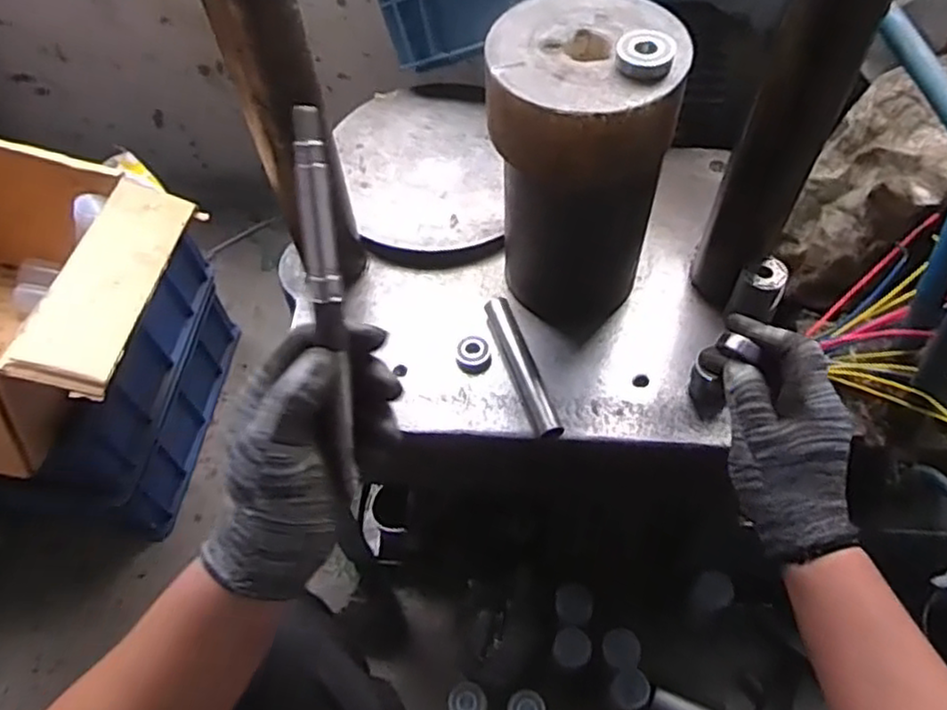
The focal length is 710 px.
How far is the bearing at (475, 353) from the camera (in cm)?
66.8
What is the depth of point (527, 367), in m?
0.641
